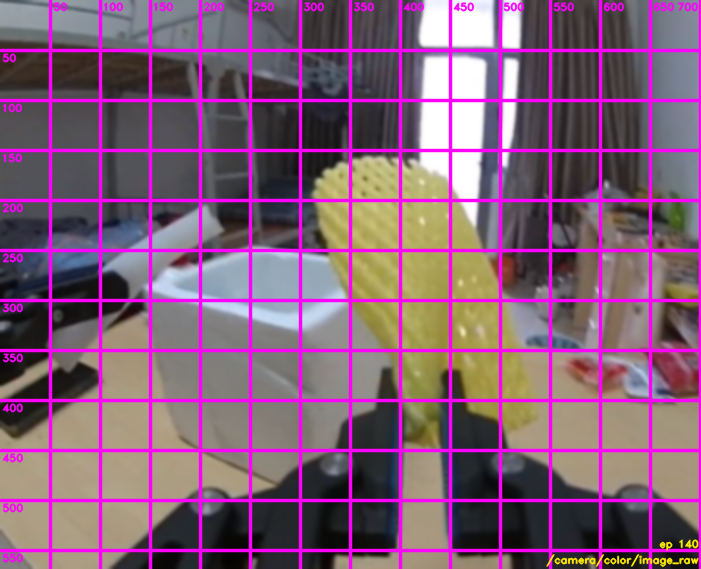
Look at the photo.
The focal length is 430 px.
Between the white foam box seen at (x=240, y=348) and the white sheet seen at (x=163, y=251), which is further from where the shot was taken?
the white foam box

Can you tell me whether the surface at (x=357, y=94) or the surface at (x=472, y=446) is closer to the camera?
the surface at (x=472, y=446)

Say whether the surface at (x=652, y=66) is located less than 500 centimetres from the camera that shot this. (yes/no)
yes

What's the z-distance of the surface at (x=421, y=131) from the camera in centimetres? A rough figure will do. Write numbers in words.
three hundred seventy-three centimetres

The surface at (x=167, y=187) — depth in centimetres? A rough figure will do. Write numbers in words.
three hundred two centimetres

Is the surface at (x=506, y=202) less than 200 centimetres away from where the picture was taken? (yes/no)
no

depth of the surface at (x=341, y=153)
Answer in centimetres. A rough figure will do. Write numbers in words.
three hundred ninety-three centimetres

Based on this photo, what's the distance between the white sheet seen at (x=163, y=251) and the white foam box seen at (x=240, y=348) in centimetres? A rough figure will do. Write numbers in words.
fourteen centimetres

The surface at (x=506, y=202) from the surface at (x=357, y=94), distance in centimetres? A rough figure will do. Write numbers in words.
one hundred sixty centimetres

